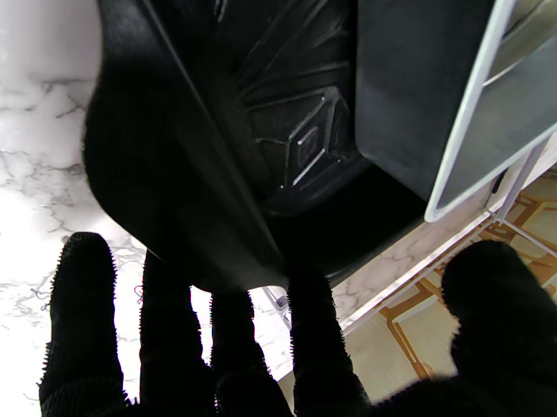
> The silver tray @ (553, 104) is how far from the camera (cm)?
21.6 centimetres.
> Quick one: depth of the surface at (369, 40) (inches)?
5.6 inches.
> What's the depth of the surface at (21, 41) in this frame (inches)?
3.6 inches.
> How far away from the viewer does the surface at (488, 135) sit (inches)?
8.2 inches.
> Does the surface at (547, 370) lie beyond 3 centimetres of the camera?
Yes.
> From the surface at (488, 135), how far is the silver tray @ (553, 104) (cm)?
5.0 centimetres.
